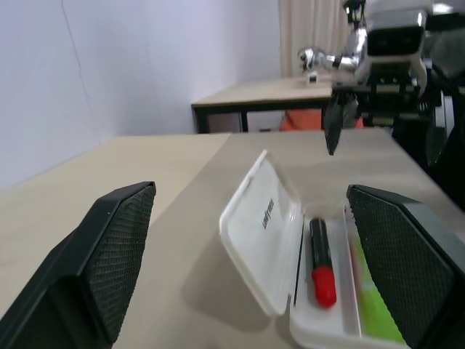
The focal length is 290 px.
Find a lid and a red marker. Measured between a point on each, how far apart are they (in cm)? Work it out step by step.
Lid: at (262, 218), depth ~ 26.1 cm
Red marker: at (322, 274), depth ~ 24.6 cm
Gap across the image ~ 6.8 cm
Depth gap = 26.1 - 24.6 = 1.5 cm
Total distance = sqrt(gap across the image**2 + depth gap**2) = sqrt(6.8**2 + 1.5**2) = 7.0 cm
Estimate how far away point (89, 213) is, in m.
0.072
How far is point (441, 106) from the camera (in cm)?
23.3
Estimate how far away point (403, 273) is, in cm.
7.1
